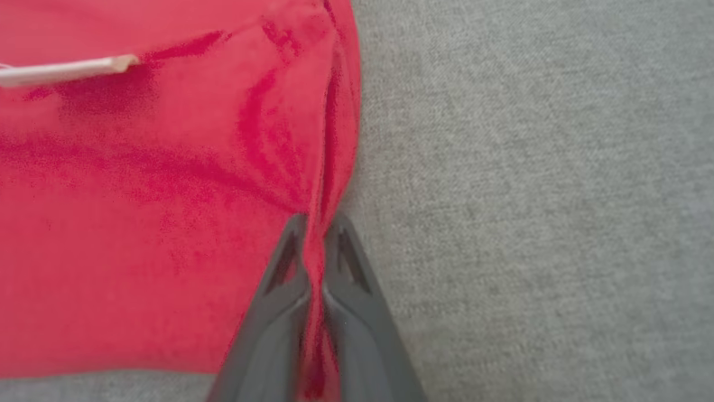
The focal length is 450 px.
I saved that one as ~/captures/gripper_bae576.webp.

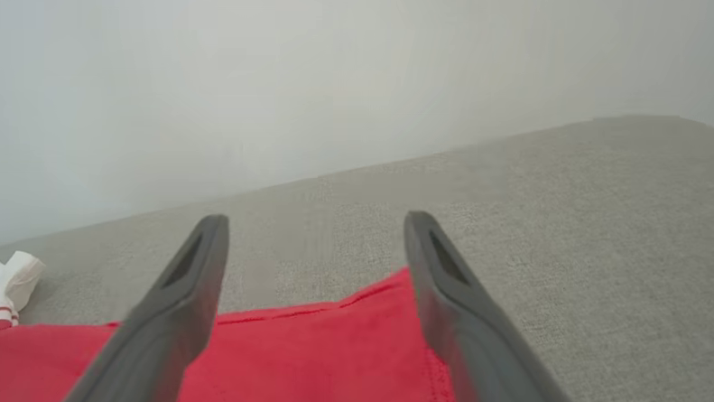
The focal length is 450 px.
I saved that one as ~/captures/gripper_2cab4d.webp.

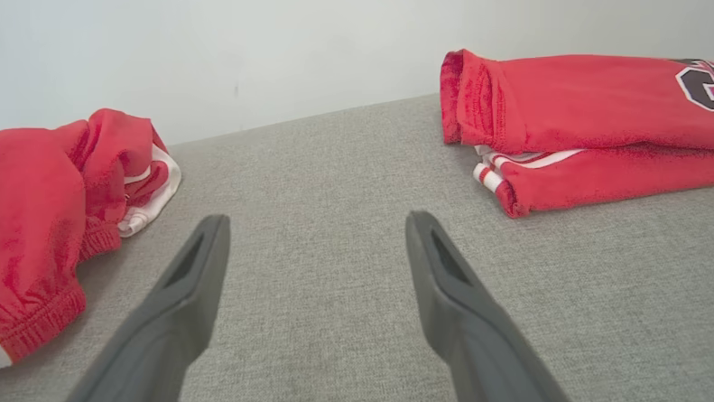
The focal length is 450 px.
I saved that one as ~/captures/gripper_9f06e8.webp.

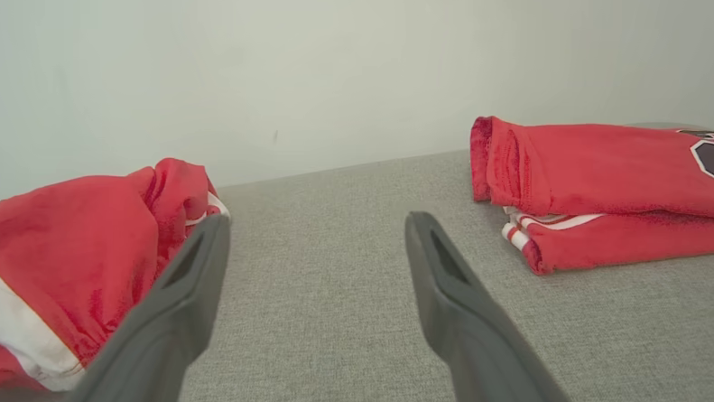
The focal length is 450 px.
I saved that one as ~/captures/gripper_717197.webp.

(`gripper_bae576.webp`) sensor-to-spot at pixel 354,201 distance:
0.112 m
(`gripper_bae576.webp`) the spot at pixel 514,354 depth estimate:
0.089 m
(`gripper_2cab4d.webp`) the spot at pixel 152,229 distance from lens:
0.380 m
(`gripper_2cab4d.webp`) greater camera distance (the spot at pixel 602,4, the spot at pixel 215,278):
The spot at pixel 602,4
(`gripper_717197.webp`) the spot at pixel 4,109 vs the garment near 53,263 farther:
The spot at pixel 4,109
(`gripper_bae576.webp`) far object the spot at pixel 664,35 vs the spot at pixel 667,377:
The spot at pixel 664,35
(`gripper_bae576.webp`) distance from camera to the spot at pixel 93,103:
0.142 m
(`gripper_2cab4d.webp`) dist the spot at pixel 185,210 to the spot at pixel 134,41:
0.232 m
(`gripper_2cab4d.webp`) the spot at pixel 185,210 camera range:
0.415 m
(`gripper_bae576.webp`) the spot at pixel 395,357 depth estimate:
0.067 m
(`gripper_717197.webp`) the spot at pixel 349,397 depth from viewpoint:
0.212 m
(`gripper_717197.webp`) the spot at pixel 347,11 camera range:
0.552 m
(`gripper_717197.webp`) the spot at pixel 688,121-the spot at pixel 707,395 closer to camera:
The spot at pixel 707,395
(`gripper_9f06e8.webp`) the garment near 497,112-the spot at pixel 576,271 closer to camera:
The spot at pixel 576,271
